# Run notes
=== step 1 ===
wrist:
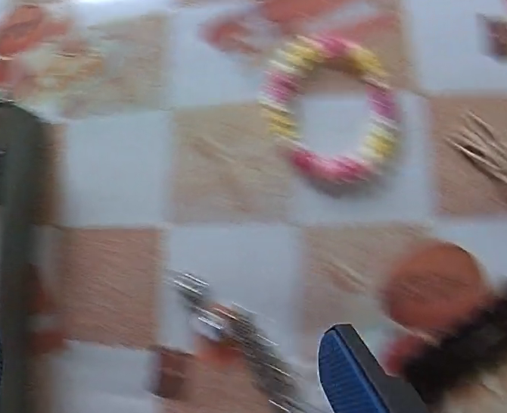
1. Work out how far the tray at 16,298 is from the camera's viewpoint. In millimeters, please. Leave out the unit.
225
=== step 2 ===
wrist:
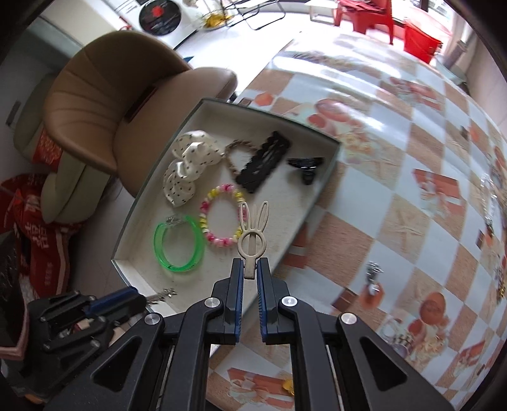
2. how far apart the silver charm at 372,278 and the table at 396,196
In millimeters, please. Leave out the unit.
100
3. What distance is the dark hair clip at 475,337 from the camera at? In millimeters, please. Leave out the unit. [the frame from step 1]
193
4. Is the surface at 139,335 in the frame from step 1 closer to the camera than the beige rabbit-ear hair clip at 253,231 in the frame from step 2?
No.
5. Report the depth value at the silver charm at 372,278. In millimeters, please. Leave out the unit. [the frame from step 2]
174
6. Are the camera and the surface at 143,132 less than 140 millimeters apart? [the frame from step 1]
No.
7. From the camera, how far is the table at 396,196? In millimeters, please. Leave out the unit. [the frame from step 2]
181
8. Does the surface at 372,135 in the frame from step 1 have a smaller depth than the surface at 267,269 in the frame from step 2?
No.
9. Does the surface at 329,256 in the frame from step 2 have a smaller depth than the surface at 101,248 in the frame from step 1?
Yes.
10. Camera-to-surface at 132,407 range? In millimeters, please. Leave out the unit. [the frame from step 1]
221
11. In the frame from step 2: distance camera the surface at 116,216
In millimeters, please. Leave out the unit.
1105
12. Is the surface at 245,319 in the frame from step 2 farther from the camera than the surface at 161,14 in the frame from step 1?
No.
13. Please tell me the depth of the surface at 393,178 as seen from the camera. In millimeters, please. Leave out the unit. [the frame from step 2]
185
